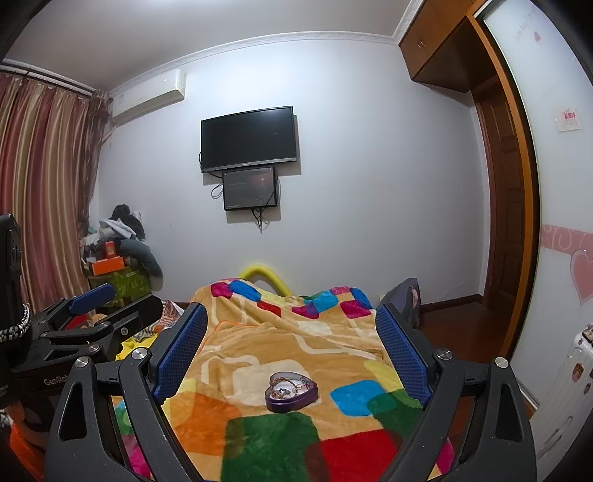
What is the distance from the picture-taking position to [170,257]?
1.803m

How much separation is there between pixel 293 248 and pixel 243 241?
38.6cm

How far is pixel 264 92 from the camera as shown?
153.1 centimetres

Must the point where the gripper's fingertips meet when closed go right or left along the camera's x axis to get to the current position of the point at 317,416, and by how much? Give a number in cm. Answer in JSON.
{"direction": "right", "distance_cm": 4.8}

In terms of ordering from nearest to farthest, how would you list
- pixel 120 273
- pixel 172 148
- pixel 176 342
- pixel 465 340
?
1. pixel 176 342
2. pixel 465 340
3. pixel 120 273
4. pixel 172 148

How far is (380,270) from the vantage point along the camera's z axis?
1.689m

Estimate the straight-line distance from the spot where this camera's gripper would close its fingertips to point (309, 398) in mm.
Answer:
343

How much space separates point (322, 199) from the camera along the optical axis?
1638 mm

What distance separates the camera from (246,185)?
158.7cm

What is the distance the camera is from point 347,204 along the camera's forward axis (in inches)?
64.19

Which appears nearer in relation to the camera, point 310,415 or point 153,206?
point 310,415

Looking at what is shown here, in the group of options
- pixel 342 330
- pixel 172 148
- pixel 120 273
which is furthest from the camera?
pixel 172 148

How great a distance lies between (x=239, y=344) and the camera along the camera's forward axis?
0.569 meters

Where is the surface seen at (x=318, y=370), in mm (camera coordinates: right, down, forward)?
(67, 286, 463)

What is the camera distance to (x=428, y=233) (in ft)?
5.287

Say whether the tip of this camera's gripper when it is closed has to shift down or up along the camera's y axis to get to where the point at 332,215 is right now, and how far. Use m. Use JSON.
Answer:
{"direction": "up", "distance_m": 0.257}

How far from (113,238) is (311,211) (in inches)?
62.34

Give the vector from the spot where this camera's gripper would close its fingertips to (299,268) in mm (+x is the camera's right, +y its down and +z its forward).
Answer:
(82, 143, 1606)

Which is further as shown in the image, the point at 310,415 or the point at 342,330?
the point at 342,330

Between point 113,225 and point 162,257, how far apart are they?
21.49 inches

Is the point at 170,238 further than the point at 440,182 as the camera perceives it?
Yes

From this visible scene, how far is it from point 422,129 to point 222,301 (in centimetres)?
190.3

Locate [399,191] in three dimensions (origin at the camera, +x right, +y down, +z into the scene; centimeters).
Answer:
(85.3, -41.1, 158.2)

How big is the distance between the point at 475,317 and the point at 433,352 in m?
2.123

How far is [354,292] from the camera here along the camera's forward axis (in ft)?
3.184

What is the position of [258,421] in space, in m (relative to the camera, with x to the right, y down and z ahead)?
(-0.053, 0.311, 0.316)

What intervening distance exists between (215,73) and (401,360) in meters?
2.226
